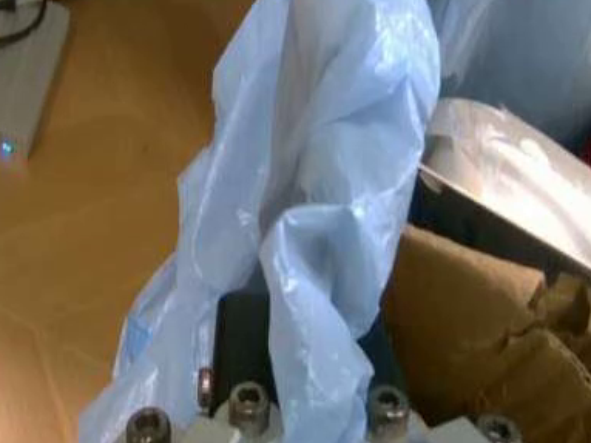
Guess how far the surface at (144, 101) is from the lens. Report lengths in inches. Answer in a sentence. From the viewpoint of this photo, the surface at (144, 101) is 42.4 inches away.
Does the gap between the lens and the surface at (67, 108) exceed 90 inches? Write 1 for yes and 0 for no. 0
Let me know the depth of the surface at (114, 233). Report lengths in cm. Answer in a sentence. The surface at (114, 233) sits 95.2 centimeters from the camera.
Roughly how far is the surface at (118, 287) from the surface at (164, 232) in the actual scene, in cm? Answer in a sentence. The surface at (118, 287) and the surface at (164, 232) sit about 13.1 centimeters from each other.
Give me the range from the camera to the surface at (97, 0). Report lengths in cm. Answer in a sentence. The surface at (97, 0) is at a depth of 110.2 centimeters.
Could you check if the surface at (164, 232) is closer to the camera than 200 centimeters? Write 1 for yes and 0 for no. 1
